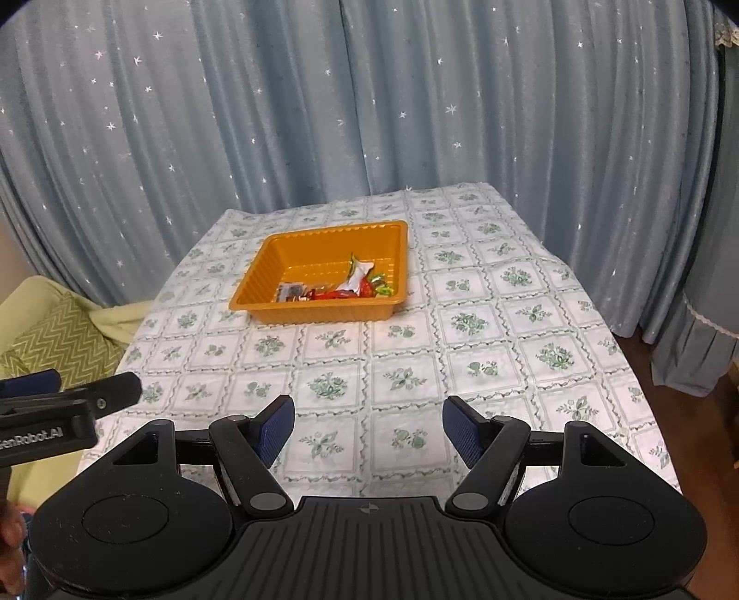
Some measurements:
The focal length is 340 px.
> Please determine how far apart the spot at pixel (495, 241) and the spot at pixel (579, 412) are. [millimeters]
roughly 389 mm
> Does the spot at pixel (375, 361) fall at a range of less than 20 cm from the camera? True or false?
false
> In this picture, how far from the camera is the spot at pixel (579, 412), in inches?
roughly 13 in
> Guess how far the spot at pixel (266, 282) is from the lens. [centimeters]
roughly 60 cm
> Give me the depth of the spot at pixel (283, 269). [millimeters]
roughly 660 mm
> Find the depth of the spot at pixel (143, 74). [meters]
roughly 0.63 m
